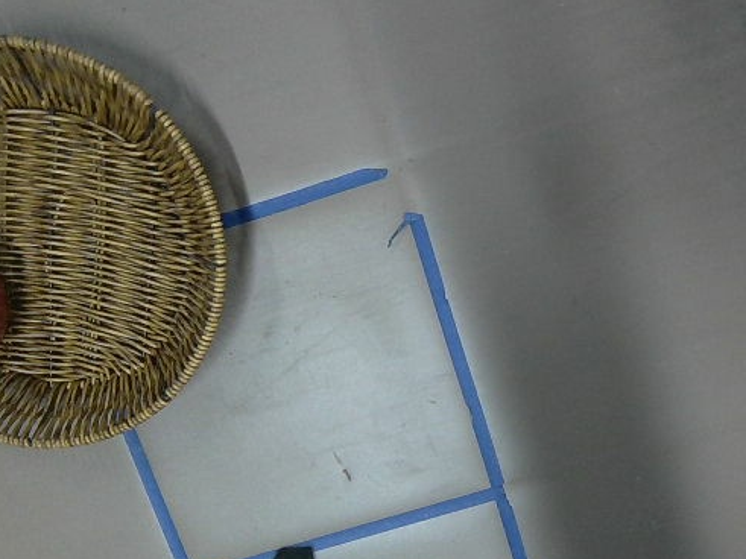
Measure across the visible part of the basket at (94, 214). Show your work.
True size ≈ 22.9 cm
Edge pixels: (97, 63), (97, 441)
Apparent size = 441 - 63 = 378 px
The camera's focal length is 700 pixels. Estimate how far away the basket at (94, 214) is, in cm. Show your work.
Distance = focal length × true size / apparent size = 700 × 22.9 / 378 = 42.4 cm
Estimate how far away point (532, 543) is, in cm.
50.5
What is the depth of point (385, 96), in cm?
44.7
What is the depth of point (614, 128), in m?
0.452
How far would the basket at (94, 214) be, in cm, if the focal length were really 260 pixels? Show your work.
Distance = focal length × true size / apparent size = 260 × 22.9 / 378 = 15.8 cm
